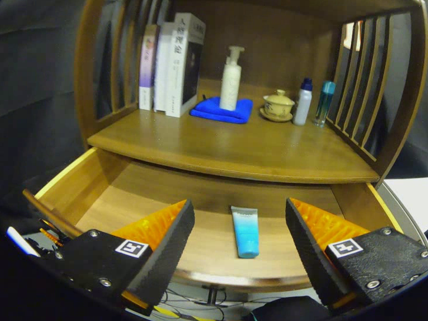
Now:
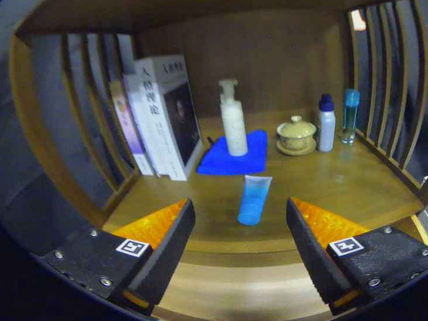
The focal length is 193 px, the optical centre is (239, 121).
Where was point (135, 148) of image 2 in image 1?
[144, 81]
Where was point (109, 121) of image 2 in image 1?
[135, 52]
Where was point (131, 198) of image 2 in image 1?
[124, 123]
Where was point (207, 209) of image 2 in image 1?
[189, 140]
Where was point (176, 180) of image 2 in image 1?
[169, 116]
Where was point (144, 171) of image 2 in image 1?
[143, 105]
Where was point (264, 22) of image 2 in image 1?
[276, 17]
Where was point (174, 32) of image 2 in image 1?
[205, 7]
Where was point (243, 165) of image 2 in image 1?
[230, 115]
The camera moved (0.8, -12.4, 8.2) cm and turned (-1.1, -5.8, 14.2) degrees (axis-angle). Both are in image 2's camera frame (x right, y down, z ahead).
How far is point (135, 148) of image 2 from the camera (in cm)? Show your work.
Same point in image 1: (144, 81)
Lens distortion: too large to triangulate
Estimated depth ≈ 35.0 cm
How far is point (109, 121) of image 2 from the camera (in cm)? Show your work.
Same point in image 1: (135, 52)
Lens distortion: too large to triangulate
Estimated depth ≈ 30.7 cm
